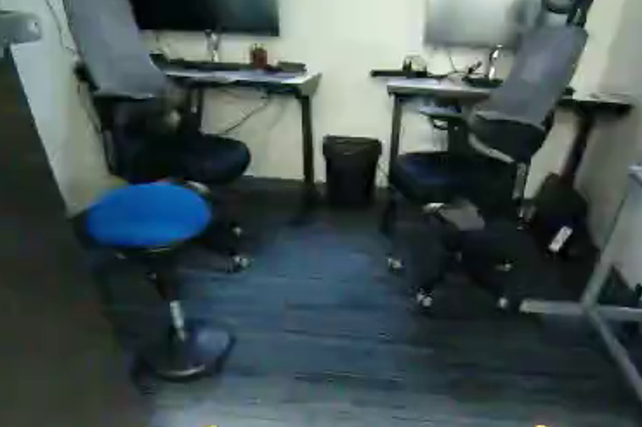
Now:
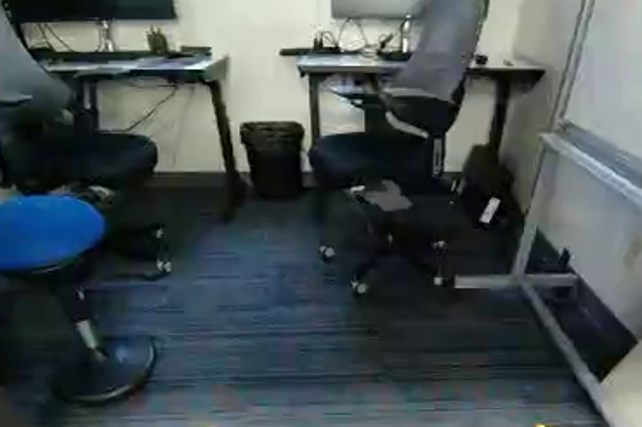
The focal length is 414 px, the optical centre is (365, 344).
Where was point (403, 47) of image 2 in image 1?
[489, 75]
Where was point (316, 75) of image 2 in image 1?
[402, 96]
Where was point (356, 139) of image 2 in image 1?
[437, 158]
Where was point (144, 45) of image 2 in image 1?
[246, 59]
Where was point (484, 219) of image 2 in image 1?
[553, 247]
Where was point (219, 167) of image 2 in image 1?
[298, 175]
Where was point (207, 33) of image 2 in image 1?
[304, 51]
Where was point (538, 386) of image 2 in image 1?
[603, 417]
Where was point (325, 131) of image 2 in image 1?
[404, 149]
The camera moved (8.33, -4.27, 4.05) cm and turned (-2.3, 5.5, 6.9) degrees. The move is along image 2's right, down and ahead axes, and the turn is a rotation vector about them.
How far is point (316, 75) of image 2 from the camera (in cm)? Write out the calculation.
Same point in image 1: (402, 96)
Lens distortion: small
Without the rotation = (402, 96) rotated by (2.3, -5.5, -6.9) degrees = (331, 73)
Shift in x = 331 - 316 = 15 px
Pixels from centre = 331 - 365 = -34 px
Depth = (focal length * move right - pixels from centre * move ahead) / shift = (414 * 8.33 - (-34) * 4.05) / 15 = (3448.62 - (-137.7)) / 15 = 3586.32 / 15 = 239.1 cm
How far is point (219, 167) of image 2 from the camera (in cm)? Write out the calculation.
Same point in image 1: (298, 175)
Lens distortion: small
Without the rotation = (298, 175) rotated by (2.3, -5.5, -6.9) degrees = (233, 163)
Shift in x = 233 - 219 = 14 px
Pixels from centre = 233 - 365 = -132 px
Depth = (focal length * move right - pixels from centre * move ahead) / shift = (414 * 8.33 - (-132) * 4.05) / 14 = (3448.62 - (-534.6)) / 14 = 3983.22 / 14 = 284.5 cm
